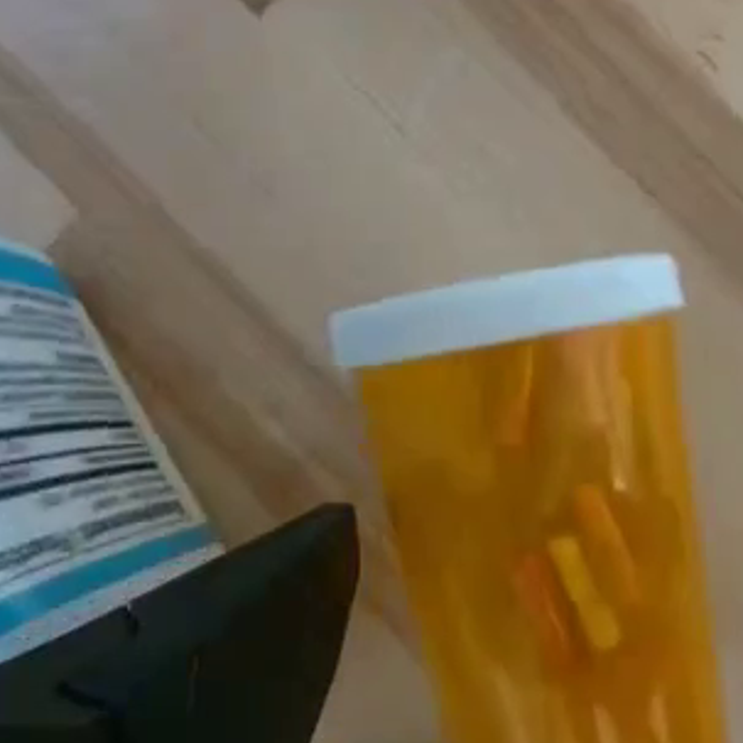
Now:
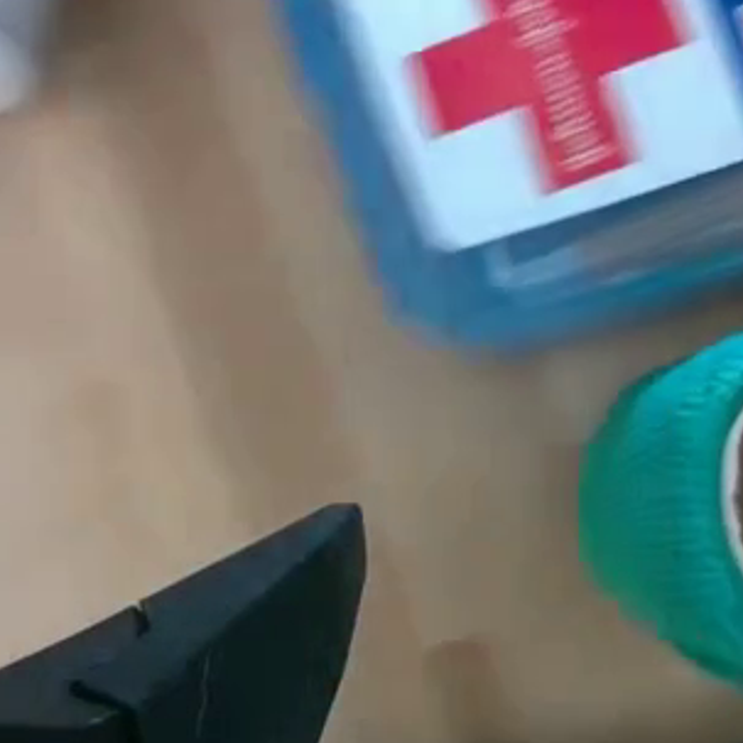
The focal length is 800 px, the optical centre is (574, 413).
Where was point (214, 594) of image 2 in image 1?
on the gripper
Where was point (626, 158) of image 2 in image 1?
out of view
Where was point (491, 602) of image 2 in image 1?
out of view
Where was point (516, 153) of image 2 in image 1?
out of view
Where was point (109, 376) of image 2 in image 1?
out of view
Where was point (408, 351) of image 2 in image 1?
out of view
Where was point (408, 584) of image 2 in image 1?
out of view
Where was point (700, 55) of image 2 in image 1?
out of view
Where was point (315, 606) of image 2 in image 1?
on the gripper
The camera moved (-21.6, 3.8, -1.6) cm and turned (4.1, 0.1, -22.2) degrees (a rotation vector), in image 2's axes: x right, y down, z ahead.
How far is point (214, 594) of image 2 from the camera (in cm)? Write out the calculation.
Match in image 1: it moves with the camera, so can't triangulate
Depth ≈ 7.5 cm
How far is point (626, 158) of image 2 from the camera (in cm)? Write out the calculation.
Match in image 1: out of view, so can't triangulate
Depth ≈ 11.7 cm
